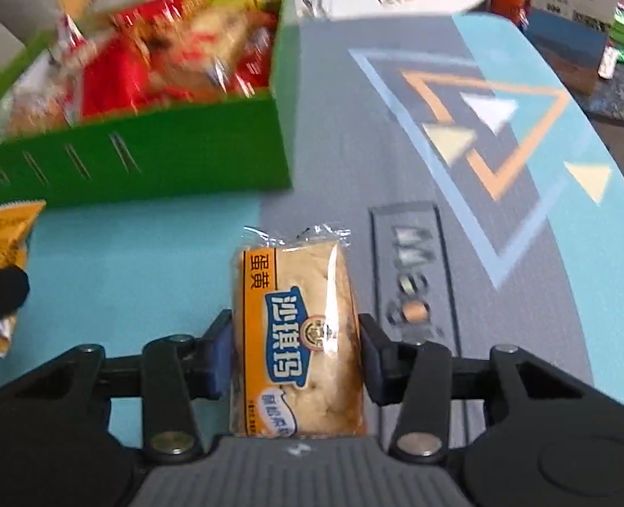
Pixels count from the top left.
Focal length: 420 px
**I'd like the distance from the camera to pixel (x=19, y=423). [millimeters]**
53 mm

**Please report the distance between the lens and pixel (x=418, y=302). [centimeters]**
19.7 cm

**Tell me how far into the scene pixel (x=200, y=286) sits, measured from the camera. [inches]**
8.5 in

